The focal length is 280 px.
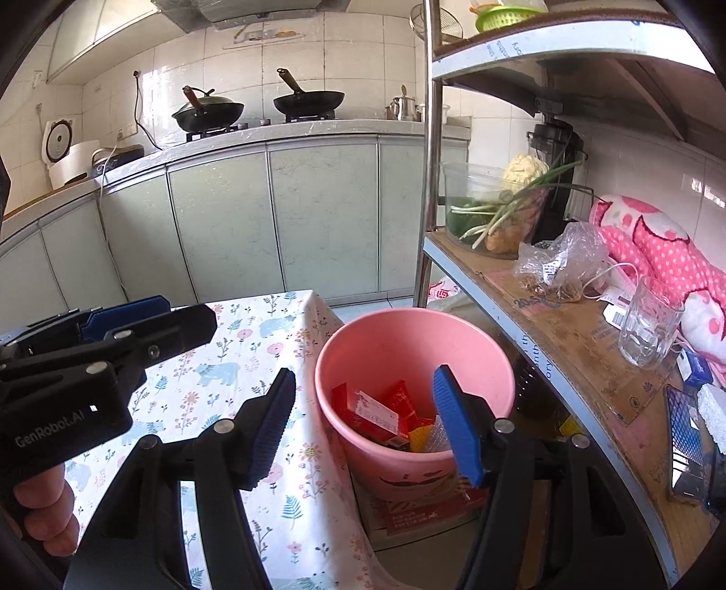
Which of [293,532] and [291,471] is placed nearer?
[293,532]

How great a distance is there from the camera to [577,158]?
1.264 ft

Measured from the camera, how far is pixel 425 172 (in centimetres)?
54.7

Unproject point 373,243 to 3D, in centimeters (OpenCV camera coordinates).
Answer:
(3.8, -22.6, 110.6)

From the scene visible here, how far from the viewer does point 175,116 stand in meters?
0.799

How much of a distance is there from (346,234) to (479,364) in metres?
0.825

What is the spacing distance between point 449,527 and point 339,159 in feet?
3.477

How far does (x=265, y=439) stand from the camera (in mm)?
79

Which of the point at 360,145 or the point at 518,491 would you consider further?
the point at 360,145

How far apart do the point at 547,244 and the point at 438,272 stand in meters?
0.854

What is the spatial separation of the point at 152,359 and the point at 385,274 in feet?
3.716

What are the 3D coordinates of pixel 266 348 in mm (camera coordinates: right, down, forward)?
(-125, 63, 340)

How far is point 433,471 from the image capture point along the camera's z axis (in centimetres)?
24.5

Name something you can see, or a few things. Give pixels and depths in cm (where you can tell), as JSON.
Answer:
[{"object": "metal shelf rack", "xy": [536, 318], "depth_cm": 31.5}, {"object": "stove", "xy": [265, 122]}]

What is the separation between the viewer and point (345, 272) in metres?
1.151

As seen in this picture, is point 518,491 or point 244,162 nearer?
point 518,491

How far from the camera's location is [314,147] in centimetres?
86.1

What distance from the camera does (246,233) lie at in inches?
37.98
